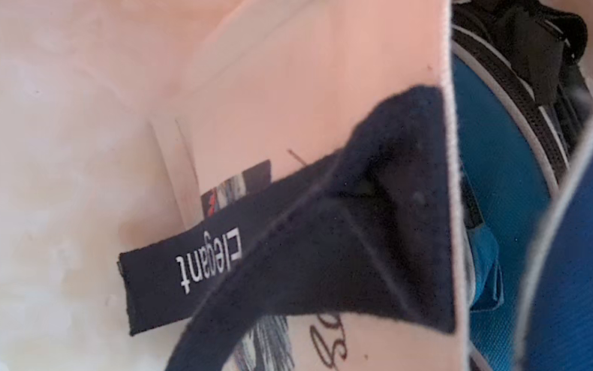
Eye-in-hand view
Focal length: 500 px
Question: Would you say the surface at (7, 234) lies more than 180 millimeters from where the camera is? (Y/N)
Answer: Y

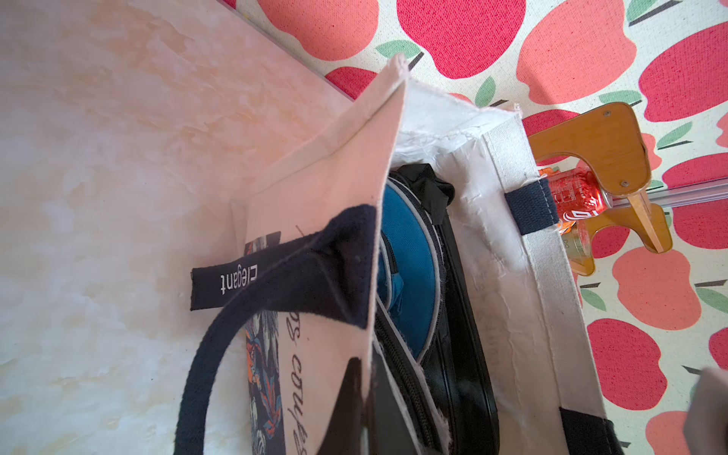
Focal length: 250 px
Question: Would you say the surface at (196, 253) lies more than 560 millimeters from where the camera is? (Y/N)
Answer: N

